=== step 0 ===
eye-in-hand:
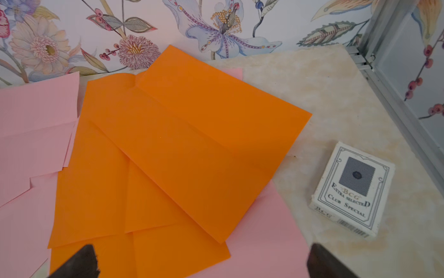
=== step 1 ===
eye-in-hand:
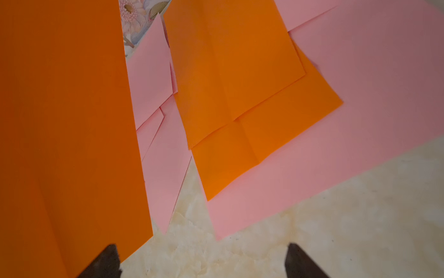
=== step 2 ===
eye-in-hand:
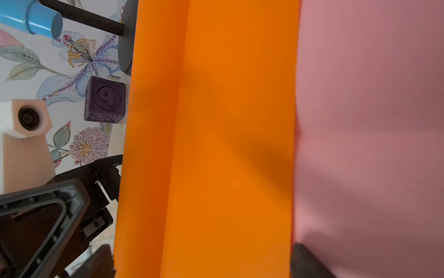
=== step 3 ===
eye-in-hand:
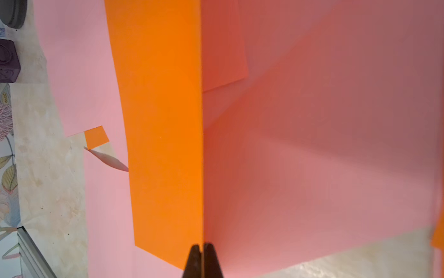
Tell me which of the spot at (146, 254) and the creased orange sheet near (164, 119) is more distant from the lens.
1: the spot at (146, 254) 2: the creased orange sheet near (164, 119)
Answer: 1
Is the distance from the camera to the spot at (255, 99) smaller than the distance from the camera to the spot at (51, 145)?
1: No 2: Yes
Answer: 2
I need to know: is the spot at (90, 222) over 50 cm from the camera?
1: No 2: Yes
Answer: 1
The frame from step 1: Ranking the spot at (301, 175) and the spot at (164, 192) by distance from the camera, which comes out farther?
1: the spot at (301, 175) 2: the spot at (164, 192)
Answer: 2
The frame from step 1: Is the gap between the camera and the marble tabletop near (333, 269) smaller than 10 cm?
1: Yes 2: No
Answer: 2
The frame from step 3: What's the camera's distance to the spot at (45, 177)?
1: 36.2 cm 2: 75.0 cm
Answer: 1
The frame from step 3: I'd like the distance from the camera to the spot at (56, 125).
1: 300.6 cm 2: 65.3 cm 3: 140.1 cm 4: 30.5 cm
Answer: 4
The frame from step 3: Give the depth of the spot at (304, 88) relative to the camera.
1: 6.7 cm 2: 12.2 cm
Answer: 2
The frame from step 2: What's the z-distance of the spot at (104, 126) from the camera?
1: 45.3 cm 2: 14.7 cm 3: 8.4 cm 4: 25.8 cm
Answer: 1
